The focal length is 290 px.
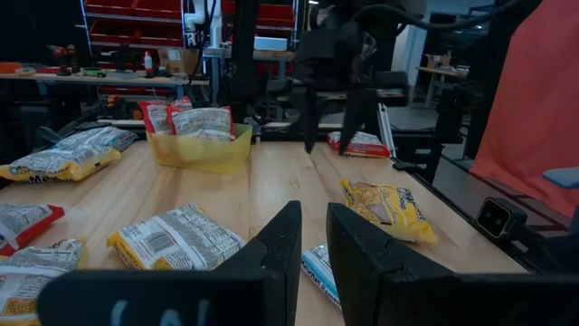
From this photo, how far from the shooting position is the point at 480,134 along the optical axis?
10.299ft

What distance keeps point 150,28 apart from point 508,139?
13.682 ft

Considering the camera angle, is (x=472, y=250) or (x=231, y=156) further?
(x=231, y=156)

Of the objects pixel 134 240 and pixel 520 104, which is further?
pixel 520 104

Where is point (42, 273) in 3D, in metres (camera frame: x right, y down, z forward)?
(-0.220, 0.095, 0.257)

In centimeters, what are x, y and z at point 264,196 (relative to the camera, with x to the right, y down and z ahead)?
(-4.5, 5.1, 49.6)

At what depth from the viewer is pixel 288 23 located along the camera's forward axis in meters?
3.834

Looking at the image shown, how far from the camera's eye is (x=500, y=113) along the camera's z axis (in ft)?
9.405

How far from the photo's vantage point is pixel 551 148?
95.33 inches

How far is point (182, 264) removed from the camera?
290 millimetres

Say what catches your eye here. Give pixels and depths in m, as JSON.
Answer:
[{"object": "yellow plastic tray", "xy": [200, 148], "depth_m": 0.549}]

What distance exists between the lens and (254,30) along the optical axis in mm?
633

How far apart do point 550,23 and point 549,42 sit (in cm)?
13.5

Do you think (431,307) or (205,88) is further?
(205,88)

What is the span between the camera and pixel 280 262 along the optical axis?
6.2cm

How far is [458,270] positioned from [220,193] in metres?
0.360

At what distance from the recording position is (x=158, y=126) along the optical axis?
1.849 ft

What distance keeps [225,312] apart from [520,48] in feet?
11.291
